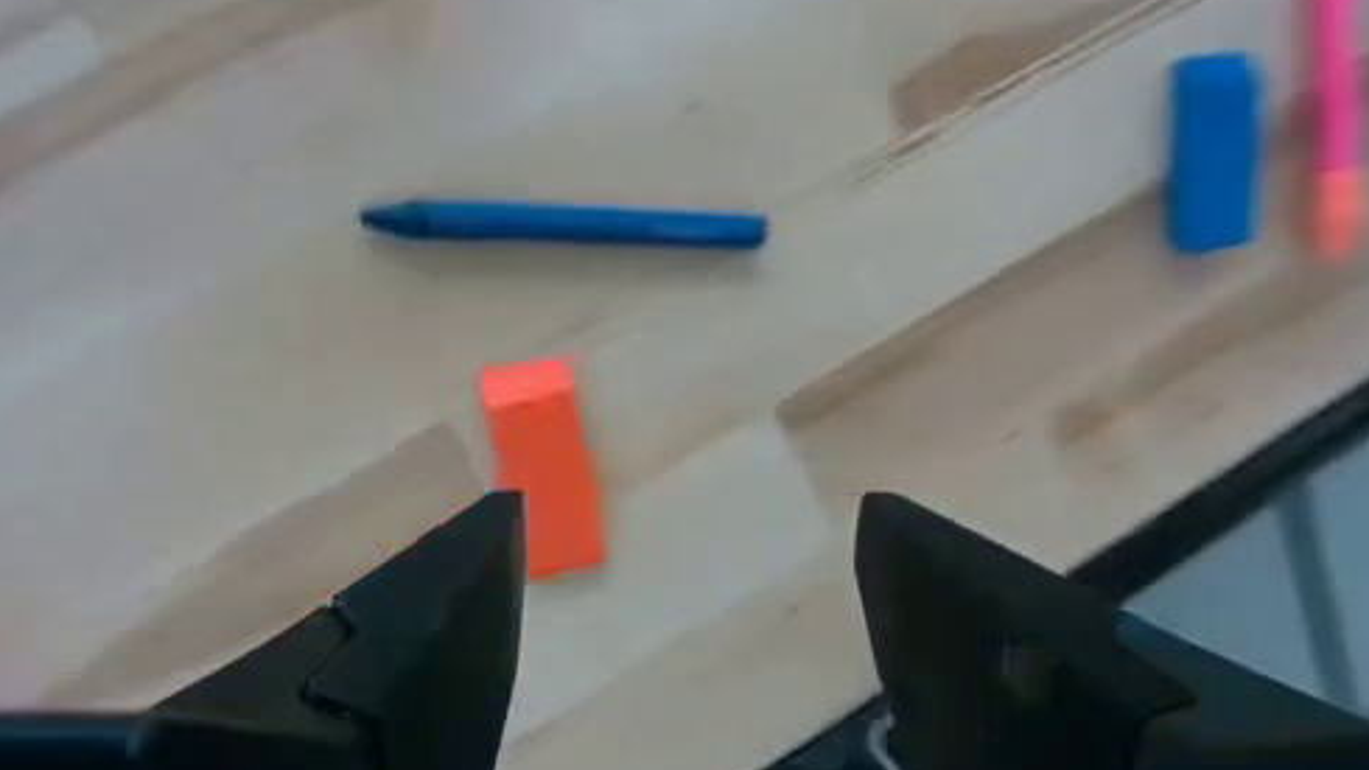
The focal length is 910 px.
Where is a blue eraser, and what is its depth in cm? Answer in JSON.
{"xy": [1213, 166], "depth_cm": 24.0}
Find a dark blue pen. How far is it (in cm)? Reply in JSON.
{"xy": [415, 219], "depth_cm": 19.0}
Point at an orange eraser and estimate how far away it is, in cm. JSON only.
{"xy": [527, 390], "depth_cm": 20.6}
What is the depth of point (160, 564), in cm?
19.7
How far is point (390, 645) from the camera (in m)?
0.07
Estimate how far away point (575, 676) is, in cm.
23.1
